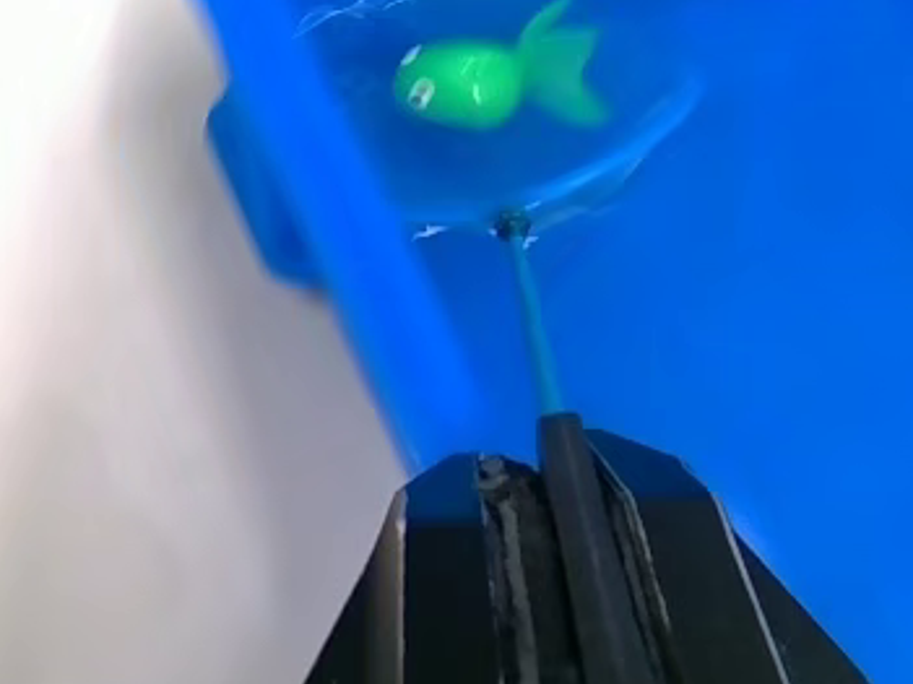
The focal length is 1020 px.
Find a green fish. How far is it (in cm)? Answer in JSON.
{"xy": [448, 84], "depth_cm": 18.5}
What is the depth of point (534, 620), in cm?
6.9
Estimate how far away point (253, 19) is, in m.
0.116
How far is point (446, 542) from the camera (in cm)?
7.1
